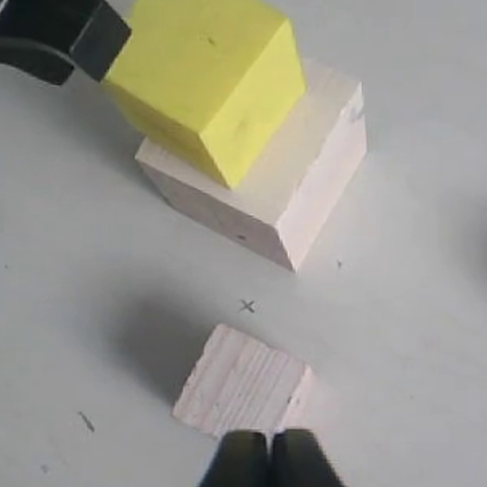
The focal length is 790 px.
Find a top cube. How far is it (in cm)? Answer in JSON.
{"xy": [206, 76], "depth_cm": 30.8}
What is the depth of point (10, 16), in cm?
26.7
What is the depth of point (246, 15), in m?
0.313
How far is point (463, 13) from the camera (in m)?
0.455
